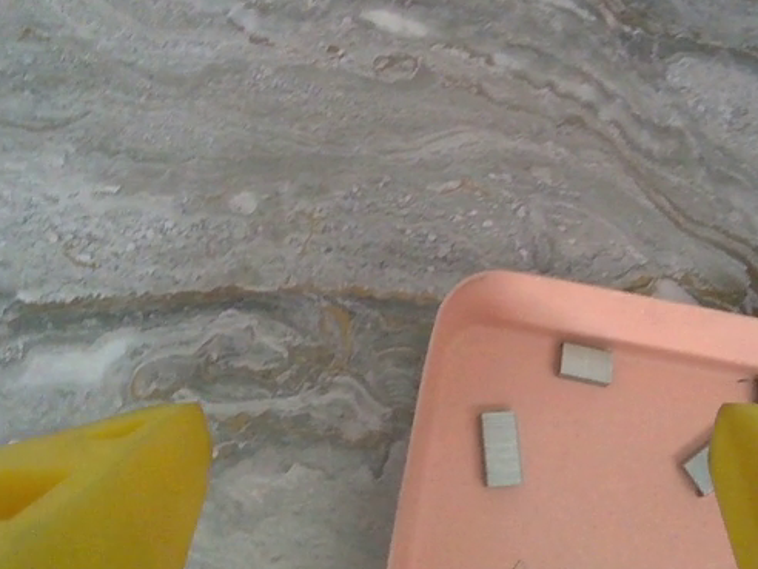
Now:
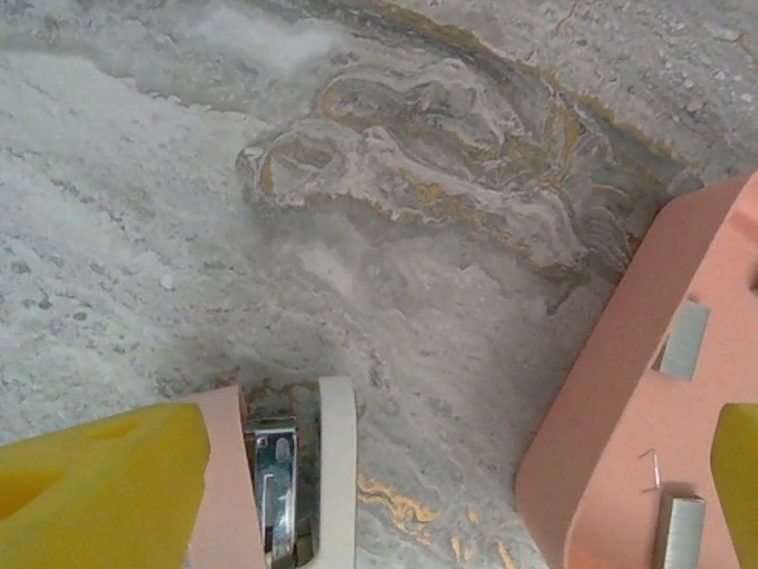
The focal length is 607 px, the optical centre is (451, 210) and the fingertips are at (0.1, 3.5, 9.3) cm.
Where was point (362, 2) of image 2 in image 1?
[143, 303]
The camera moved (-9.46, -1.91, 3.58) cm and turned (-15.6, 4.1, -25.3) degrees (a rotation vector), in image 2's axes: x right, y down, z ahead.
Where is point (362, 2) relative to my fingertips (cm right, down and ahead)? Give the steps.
Same point in image 1: (143, 303)
Lens distortion: small
Corrected for the turn = (143, 303) rotated by (15.6, -4.1, 25.3) degrees = (104, -18)
Shift in x = 104 - 362 = -258 px
Pixels from centre = 104 - 451 = -347 px
Depth = (focal length × move right - pixels from centre × move ahead) / shift = (607 × (-9.46) - (-347) × 3.58) / (-258) = (-5742.22 - (-1242.26)) / (-258) = -4499.96 / (-258) = 17.4 cm
Right of the camera = (x - centre x) × depth / focal length = (362 - 451) × 17.4 / 607 = -2.6 cm
Down from the camera = (y - centre y) × depth / focal length = (2 - 210) × 17.4 / 607 = -6.0 cm
Offset = (right, down, depth) - fingertips = (-2.6, -6.0, 17.4) - (0.1, 3.5, 9.3) = (-2.7, -9.5, 8.1) cm
Would the fingertips close on that exact spot? no
